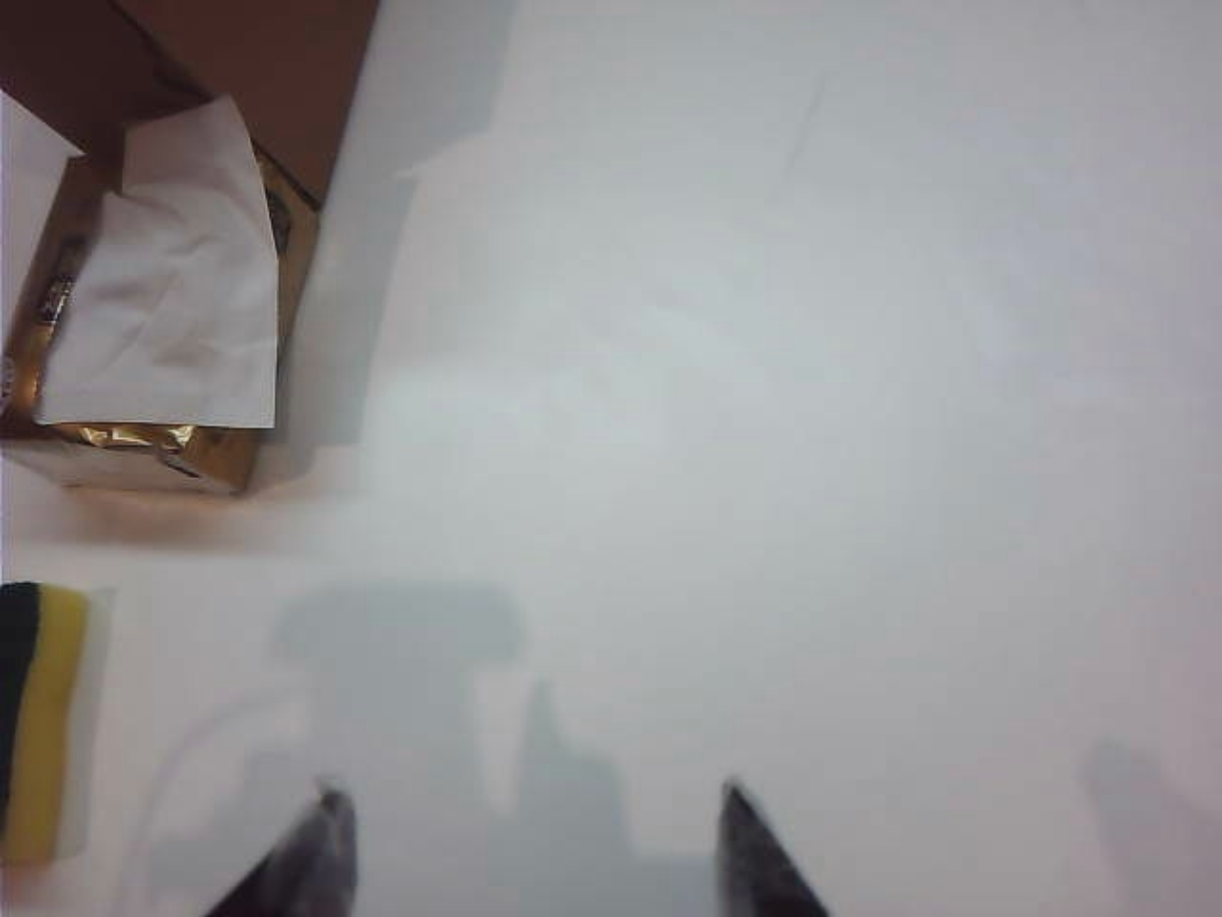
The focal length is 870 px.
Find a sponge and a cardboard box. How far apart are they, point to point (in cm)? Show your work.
Sponge: pixel (41, 616), depth ≈ 34.1 cm
Cardboard box: pixel (100, 67), depth ≈ 33.0 cm
Offset across the image ≈ 21.2 cm
Depth offset = 34.1 - 33.0 = 1.1 cm
Straight-line distance = √(offset across the image² + depth offset²) = √(21.2² + 1.1²) = 21.2 cm
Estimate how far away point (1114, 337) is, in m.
0.304
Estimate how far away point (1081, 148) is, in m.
0.331
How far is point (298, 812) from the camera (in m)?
0.315
